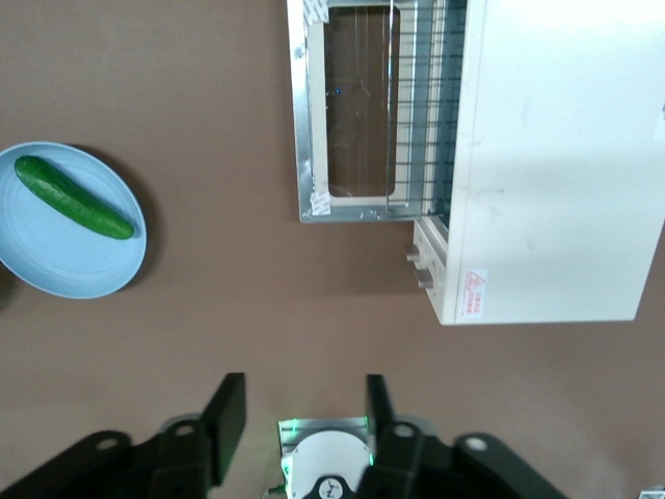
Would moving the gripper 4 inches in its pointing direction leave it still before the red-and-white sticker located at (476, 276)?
yes

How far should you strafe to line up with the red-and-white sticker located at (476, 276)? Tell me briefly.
Best guess: 5.7 inches to the right.

